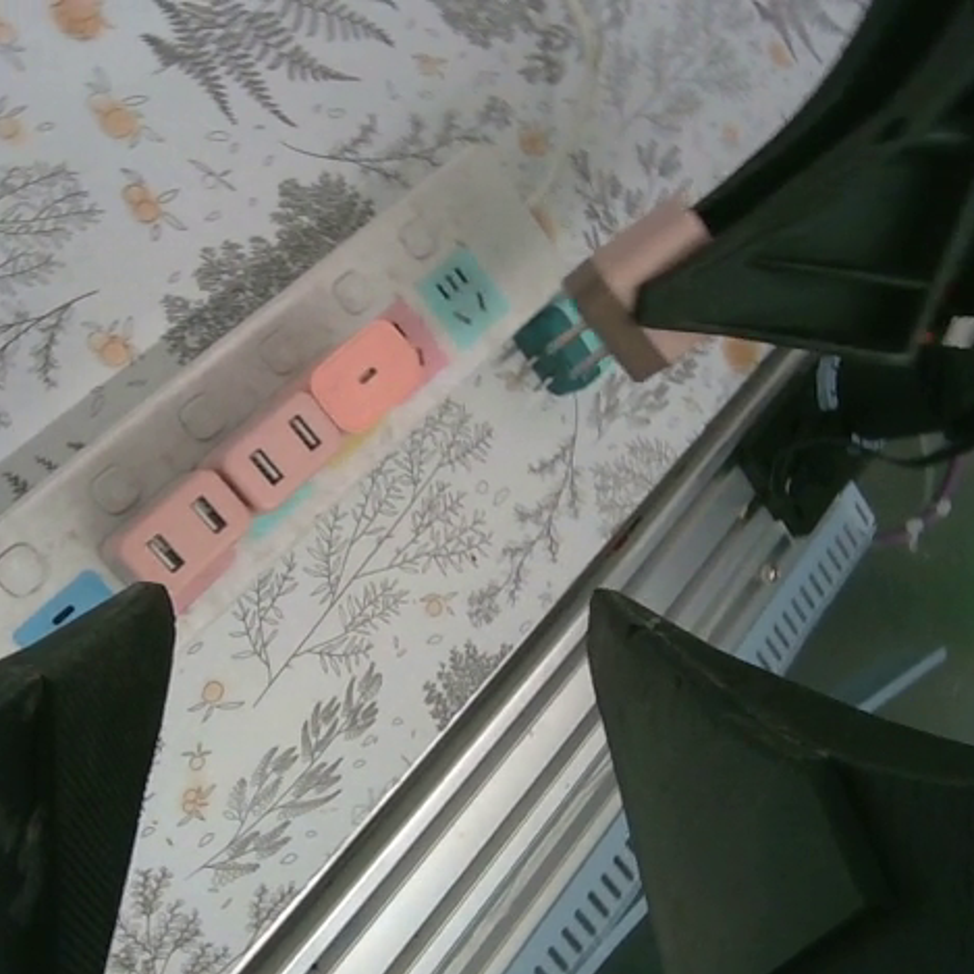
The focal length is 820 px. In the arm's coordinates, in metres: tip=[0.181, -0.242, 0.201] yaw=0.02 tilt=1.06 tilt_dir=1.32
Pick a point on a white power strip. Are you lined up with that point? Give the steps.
White power strip: at (457, 264)
Spot straight below the gripper: (191, 605)
Error right in the image ≈ 0.113 m
Error up in the image ≈ 0.149 m
Image right, in the arm's axes = (cos(yaw), sin(yaw)) = (cos(0.02), sin(0.02)) = (1.000, 0.020)
Image up, in the arm's axes = (-sin(yaw), cos(yaw)) = (-0.020, 1.000)
Move = error right × image right + error up × image up = 0.113 × (1.000, 0.020) + 0.149 × (-0.020, 1.000) = (0.110, 0.151) m
Target = tip + move = (0.181, -0.242) + (0.110, 0.151) = (0.291, -0.091) m
Length of the move = √(0.110² + 0.151²) = 0.187 m
Lined up (within 0.02 m)? 0.187 ≥ 0.02, so no
